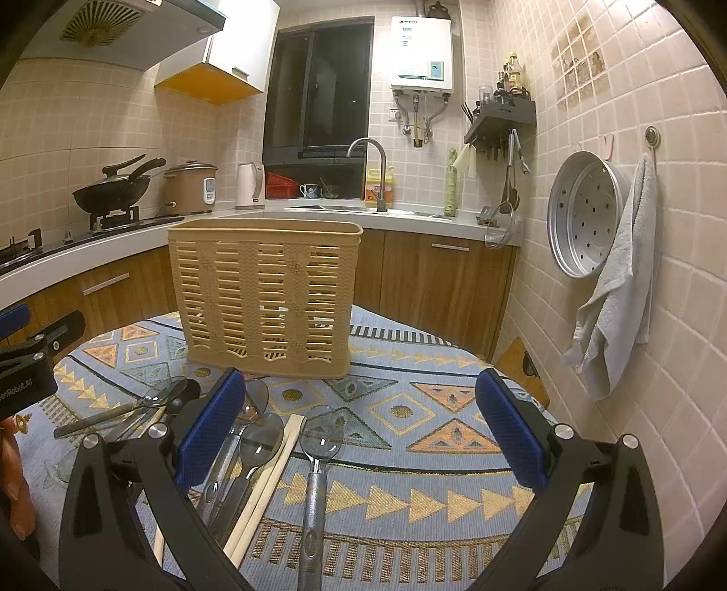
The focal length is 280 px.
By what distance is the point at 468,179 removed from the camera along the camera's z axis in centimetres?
126.7

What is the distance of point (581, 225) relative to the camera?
0.487m

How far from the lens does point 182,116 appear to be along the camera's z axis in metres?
1.021

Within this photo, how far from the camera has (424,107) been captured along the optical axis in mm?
1278

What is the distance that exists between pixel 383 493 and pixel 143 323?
38.3 cm

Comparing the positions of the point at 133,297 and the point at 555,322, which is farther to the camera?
the point at 555,322

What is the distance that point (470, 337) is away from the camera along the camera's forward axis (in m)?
1.110

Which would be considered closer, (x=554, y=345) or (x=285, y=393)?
(x=285, y=393)

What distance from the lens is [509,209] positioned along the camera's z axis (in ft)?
2.728

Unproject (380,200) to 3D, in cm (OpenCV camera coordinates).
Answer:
(8.8, -49.0, 137.3)

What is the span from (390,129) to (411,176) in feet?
1.017

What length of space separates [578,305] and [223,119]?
188.7 centimetres

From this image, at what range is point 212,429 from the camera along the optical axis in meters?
0.074

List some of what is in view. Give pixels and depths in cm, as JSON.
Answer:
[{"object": "perforated steel tray", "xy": [586, 216], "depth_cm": 46.1}, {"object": "grey textured handle", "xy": [313, 516], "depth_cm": 13.7}, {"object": "basket stand wooden cabinets", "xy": [432, 282], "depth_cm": 106.4}, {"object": "worktop", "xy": [455, 409], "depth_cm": 24.5}, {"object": "utensils", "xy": [255, 455], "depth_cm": 17.6}]

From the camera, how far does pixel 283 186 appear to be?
5.225ft

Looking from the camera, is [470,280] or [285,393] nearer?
[285,393]

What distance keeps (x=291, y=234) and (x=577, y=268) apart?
23.23 inches

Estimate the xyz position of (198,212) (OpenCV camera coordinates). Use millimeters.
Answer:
(-753, -386, 1086)
